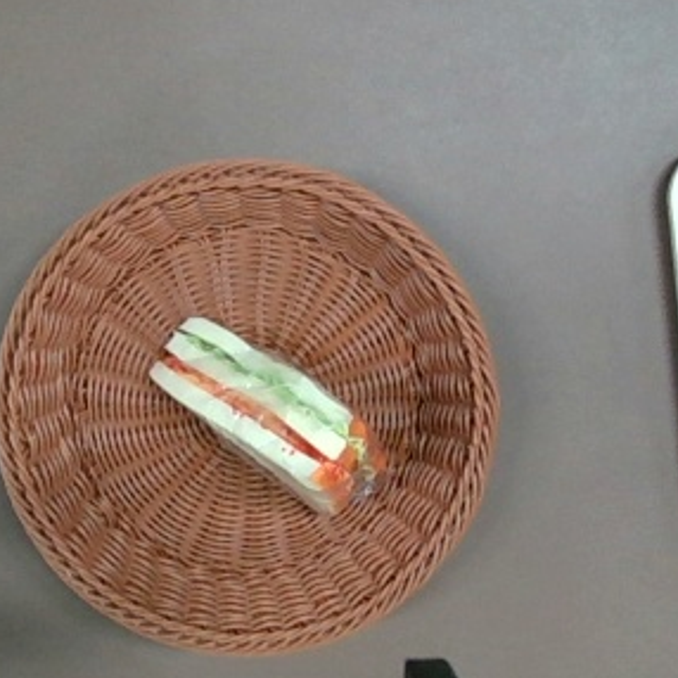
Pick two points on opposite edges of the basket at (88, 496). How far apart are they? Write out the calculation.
Physical span ≈ 29.0 cm
Opposite edges: (245, 162), (245, 653)
Span in pixels = 653 − 162 = 491 px
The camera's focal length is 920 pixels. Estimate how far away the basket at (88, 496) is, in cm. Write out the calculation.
Distance = focal length × physical span / span in pixels = 920 × 29.0 / 491 = 54.3 cm
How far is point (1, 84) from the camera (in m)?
0.562
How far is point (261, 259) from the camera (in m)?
0.568
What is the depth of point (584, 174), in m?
0.579
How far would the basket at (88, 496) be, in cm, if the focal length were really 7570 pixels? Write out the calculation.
Distance = focal length × physical span / span in pixels = 7570 × 29.0 / 491 = 447.1 cm
